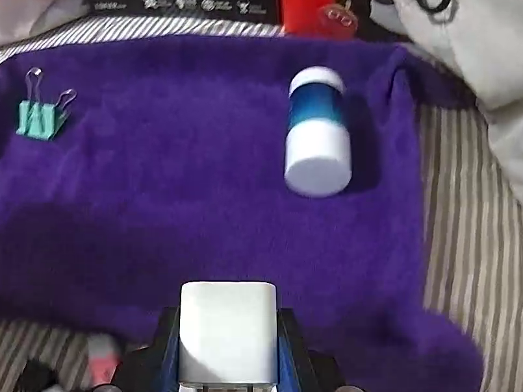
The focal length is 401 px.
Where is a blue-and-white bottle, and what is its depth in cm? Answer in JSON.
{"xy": [316, 142], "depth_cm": 20.2}
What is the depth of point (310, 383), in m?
0.08
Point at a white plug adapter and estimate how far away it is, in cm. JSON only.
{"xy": [227, 338], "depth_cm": 10.3}
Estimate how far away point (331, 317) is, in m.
0.19
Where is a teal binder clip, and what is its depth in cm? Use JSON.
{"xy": [40, 117], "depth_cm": 27.8}
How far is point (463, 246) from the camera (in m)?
0.20
